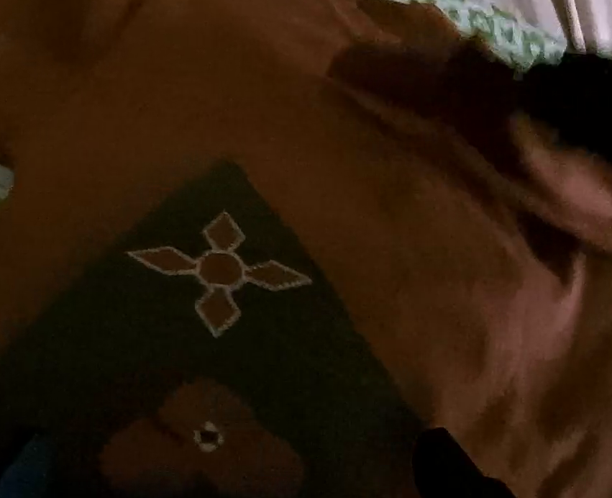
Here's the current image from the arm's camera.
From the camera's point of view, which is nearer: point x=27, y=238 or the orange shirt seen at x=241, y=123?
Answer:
Point x=27, y=238 sits closer.
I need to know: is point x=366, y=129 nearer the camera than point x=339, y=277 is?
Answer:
Nope
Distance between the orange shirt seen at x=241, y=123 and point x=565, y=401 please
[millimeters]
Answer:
Estimated: 233 mm.
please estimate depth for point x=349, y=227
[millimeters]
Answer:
I'd say 216 mm.
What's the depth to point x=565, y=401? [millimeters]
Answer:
206 mm.
